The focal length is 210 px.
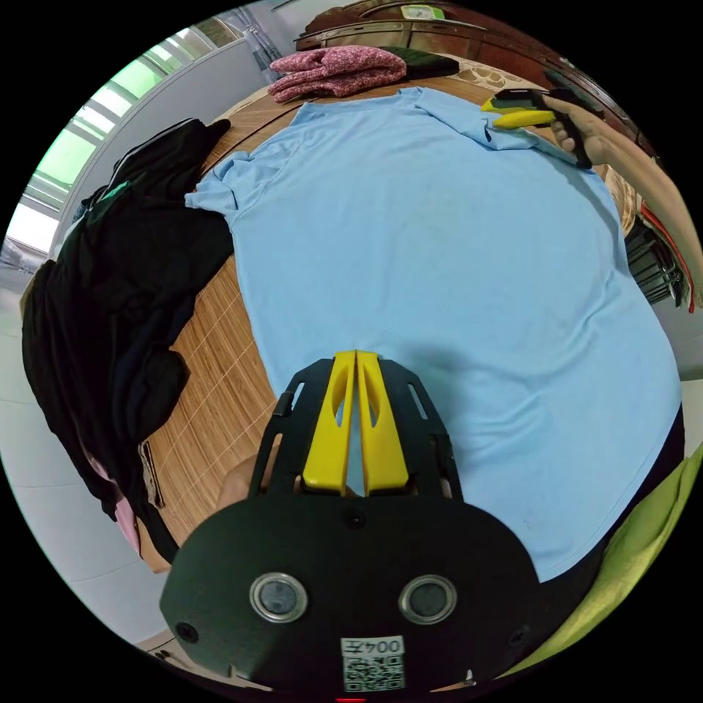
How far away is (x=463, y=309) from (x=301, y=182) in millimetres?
273

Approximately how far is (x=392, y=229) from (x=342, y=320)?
11.2 cm

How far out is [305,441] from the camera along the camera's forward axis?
2.85 inches

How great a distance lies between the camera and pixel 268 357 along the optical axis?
20.2 centimetres

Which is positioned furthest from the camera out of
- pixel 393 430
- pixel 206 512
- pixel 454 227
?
pixel 206 512

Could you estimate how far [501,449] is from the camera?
0.148 metres

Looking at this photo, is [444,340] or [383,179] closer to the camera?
[444,340]

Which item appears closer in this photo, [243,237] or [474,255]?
[474,255]

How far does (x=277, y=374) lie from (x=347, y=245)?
5.97 inches

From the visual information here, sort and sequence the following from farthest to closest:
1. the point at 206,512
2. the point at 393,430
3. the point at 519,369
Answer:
the point at 206,512, the point at 519,369, the point at 393,430

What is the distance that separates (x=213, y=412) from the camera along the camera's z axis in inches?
8.73

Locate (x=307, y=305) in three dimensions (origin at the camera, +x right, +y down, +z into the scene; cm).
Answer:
(-4.7, -5.3, 19.9)

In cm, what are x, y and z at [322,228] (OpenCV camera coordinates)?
(-3.7, -14.9, 20.9)

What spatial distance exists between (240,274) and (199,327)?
0.340 feet

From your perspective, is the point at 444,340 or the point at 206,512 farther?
the point at 206,512

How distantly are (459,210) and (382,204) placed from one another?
0.087 meters

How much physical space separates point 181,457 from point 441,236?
455mm

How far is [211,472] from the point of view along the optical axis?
8.37 inches

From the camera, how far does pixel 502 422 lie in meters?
0.150

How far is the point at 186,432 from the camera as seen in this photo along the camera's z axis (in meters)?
0.231

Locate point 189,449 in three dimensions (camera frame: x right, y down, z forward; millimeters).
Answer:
(-241, 132, 226)

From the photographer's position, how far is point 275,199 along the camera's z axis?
220 mm

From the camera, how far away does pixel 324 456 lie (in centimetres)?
6.8
